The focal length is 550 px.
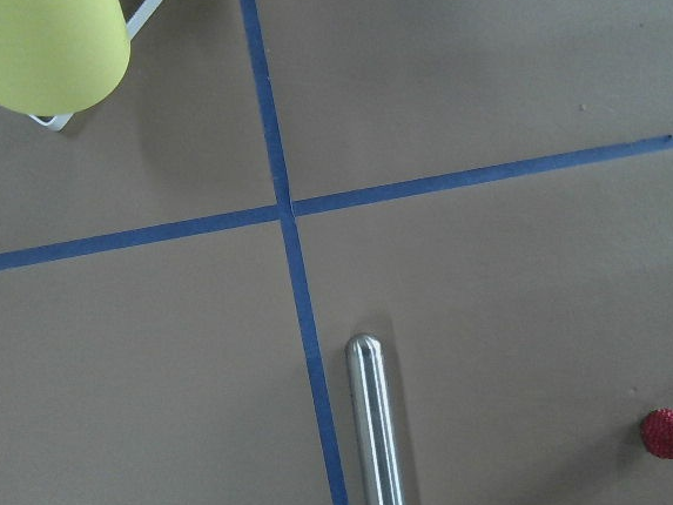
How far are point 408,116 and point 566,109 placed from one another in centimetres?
10.7

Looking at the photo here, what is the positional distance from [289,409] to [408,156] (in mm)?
175

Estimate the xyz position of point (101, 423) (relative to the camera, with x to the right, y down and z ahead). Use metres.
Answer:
(-0.141, 0.103, 0.325)

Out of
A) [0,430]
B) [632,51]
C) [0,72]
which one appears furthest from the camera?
[632,51]

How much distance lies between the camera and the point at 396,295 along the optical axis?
347 mm

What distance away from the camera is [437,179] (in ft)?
1.153

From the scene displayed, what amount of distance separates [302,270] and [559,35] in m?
0.229

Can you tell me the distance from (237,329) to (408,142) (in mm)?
159

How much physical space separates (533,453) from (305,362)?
0.160 meters

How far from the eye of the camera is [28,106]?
0.789 ft

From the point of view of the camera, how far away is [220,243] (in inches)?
13.22

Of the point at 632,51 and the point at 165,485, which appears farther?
the point at 632,51

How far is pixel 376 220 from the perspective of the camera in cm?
34.6

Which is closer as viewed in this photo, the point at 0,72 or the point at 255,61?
the point at 0,72

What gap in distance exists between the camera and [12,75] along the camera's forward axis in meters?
0.226

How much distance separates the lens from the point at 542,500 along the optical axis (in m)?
0.353

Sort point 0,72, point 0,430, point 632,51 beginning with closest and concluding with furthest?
point 0,72 → point 0,430 → point 632,51

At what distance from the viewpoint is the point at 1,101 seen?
24.0 cm

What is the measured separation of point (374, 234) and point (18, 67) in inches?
8.18

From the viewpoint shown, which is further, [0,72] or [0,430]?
[0,430]

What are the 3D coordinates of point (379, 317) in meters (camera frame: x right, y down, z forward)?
(0.027, 0.041, 0.345)

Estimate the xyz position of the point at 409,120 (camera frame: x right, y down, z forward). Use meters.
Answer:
(0.046, -0.084, 0.350)

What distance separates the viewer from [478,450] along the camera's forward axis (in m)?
0.349
